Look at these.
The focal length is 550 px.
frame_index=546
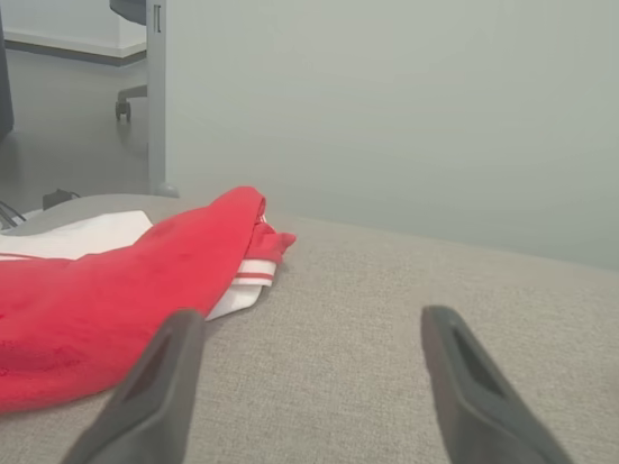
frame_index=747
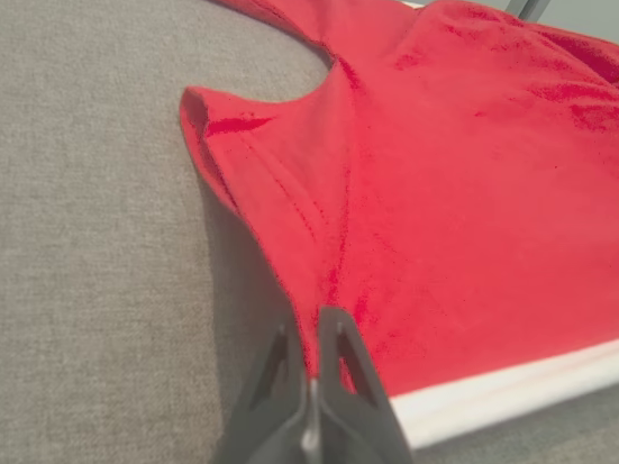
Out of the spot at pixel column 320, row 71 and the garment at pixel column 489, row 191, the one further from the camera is the spot at pixel column 320, row 71.
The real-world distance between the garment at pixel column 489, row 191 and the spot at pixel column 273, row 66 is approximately one hundred thirteen millimetres.
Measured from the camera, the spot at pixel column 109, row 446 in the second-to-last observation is seventy-one millimetres away.
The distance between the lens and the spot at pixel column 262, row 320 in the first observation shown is three hundred sixty-nine millimetres.
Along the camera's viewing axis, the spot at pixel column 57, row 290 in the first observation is three hundred eight millimetres out.
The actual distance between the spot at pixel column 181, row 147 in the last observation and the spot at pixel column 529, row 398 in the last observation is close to one hundred thirty-nine millimetres.
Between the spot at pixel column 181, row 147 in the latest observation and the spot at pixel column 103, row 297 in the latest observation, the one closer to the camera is the spot at pixel column 103, row 297 in the latest observation.
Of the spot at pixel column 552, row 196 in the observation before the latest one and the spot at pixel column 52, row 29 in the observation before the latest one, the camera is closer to the spot at pixel column 552, row 196 in the observation before the latest one.
